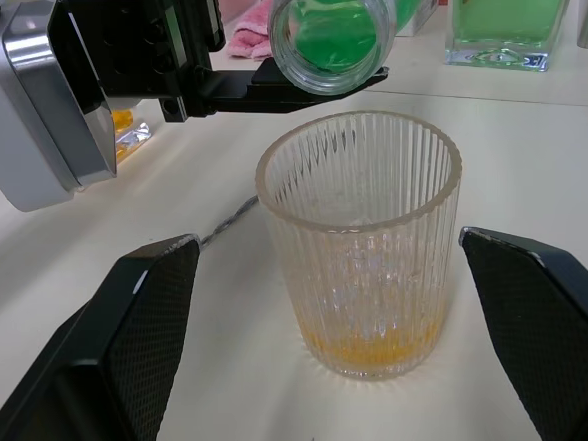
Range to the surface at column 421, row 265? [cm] It's roughly 12.7 centimetres from the lens.
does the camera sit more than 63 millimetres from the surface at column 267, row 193 Yes
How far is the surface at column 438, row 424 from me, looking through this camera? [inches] It's roughly 6.2 inches from the lens.
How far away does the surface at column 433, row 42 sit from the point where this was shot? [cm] Somewhere near 42.2 centimetres.
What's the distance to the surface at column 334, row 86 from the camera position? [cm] Approximately 13.3 centimetres.
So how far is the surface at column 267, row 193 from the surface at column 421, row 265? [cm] I get 5.6 centimetres.
